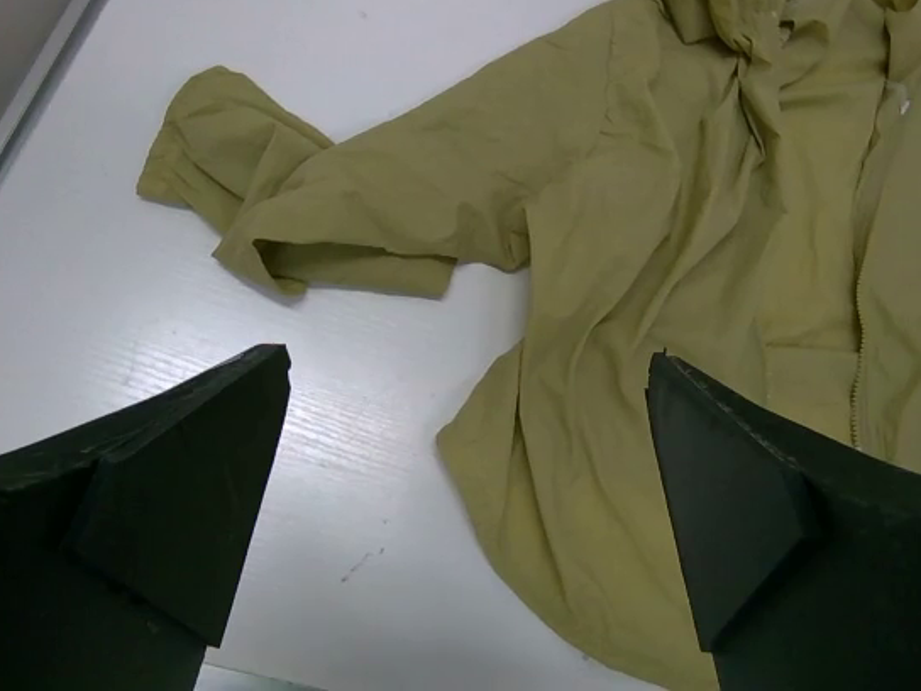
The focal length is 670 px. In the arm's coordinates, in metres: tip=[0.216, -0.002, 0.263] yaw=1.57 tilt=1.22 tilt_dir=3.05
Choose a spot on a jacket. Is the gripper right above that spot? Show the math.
Jacket: pixel (710, 215)
Spot straight below the gripper: (378, 457)
Offset right in the picture ≈ 0.204 m
Offset up in the picture ≈ 0.157 m
Picture right, in the arm's axes = (cos(yaw), sin(yaw)) = (cos(1.57), sin(1.57)) = (0.001, 1.000)
Picture up, in the arm's axes = (-sin(yaw), cos(yaw)) = (-1.000, 0.001)
Move = offset right × picture right + offset up × picture up = 0.204 × (0.001, 1.000) + 0.157 × (-1.000, 0.001) = (-0.157, 0.204) m
New position = tip + move = (0.216, -0.002) + (-0.157, 0.204) = (0.059, 0.202) m
Distance to move = √((-0.157)² + 0.204²) = 0.257 m
Lined up (within 0.02 m)? 0.257 ≥ 0.02, so no
